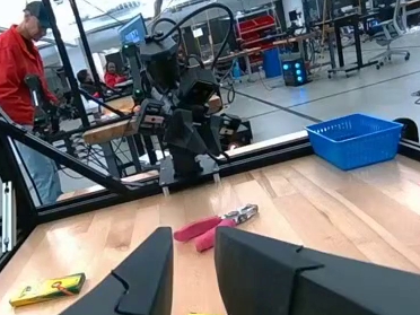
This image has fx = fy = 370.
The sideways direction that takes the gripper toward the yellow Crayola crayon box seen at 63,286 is left.
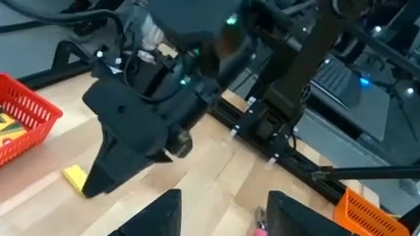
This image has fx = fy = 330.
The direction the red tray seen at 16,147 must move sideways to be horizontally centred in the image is right.
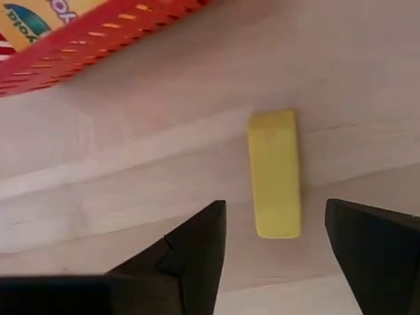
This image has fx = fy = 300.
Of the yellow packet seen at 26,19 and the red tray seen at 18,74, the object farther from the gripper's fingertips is the yellow packet.
